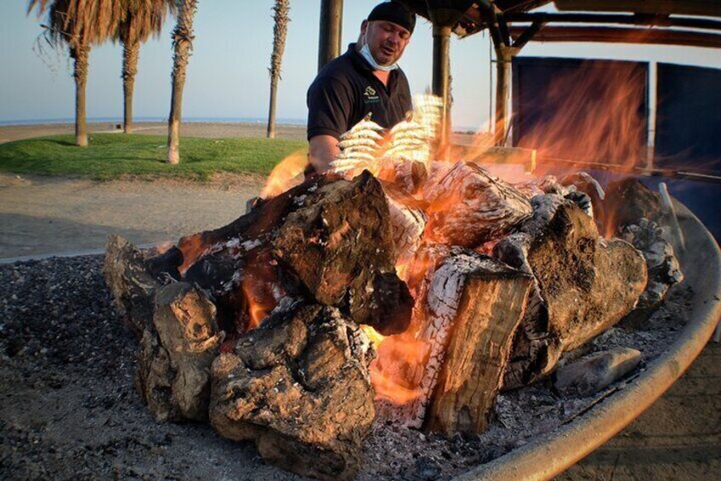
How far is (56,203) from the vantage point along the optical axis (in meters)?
7.97

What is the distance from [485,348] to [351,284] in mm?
528

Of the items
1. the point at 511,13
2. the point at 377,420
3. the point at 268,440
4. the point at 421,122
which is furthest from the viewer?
the point at 511,13

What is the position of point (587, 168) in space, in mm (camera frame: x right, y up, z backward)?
(2459, 775, -5414)

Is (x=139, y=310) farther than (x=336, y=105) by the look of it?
No

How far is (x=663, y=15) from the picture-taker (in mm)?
6039

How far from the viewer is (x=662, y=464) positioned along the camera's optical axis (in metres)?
2.24

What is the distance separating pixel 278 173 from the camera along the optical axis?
324 cm

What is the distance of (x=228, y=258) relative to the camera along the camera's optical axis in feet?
7.36

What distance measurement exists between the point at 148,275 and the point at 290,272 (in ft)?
3.10

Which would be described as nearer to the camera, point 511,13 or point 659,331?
point 659,331

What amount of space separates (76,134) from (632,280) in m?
19.9

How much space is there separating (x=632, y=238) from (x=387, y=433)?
2146 millimetres

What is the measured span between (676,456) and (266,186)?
2545 millimetres

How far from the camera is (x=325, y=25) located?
14.6 ft

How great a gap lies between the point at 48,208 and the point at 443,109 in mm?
6030

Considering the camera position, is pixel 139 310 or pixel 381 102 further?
pixel 381 102

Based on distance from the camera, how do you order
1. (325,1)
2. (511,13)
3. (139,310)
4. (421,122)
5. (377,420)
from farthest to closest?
(511,13) → (325,1) → (421,122) → (139,310) → (377,420)

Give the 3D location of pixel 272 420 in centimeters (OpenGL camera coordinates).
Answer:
(-27, -55, -152)

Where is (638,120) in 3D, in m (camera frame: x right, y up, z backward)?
(3.62, 1.56, -6.48)

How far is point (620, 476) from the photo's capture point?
2.13m

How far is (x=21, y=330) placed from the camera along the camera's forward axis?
2.26 m

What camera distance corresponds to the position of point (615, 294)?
2365mm
